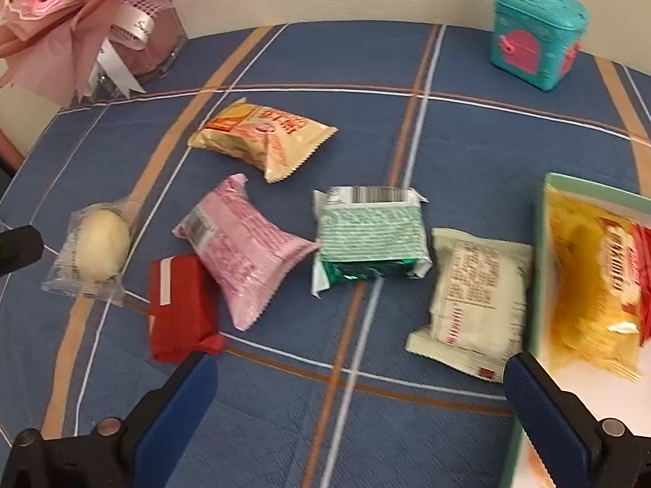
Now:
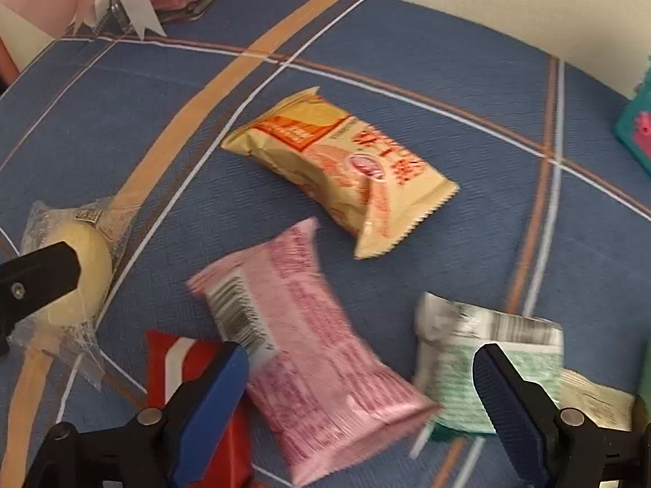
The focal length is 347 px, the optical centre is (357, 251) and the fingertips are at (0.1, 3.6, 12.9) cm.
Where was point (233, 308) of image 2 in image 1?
[195, 223]
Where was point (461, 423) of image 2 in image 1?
[336, 255]
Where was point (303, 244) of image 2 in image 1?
[237, 181]
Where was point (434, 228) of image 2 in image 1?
[325, 158]
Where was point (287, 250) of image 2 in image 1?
[225, 184]
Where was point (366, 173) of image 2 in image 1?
[264, 131]
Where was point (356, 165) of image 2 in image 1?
[258, 128]
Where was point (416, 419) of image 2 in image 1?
[302, 252]
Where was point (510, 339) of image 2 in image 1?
[369, 201]
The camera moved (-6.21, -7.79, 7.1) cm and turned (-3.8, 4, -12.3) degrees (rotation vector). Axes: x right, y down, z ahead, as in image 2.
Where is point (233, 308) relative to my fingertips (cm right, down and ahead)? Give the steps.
In image 1: (195, 223)
Lens distortion: too large to triangulate
Depth by eye ≈ 12.3 cm
Right of the camera ≈ -4.7 cm
Down from the camera ≈ 2.1 cm
From the fingertips = (right, down, depth) - fingertips = (-4.7, 2.1, 12.3) - (0.1, 3.6, 12.9) = (-4.8, -1.5, -0.6) cm
Between the fingers? maybe
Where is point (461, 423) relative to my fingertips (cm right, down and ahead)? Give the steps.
In image 1: (336, 255)
Lens distortion: too large to triangulate
Depth by eye ≈ 11.5 cm
Right of the camera ≈ 3.9 cm
Down from the camera ≈ 6.5 cm
From the fingertips = (right, down, depth) - fingertips = (3.9, 6.5, 11.5) - (0.1, 3.6, 12.9) = (3.8, 2.9, -1.4) cm
Between the fingers? no
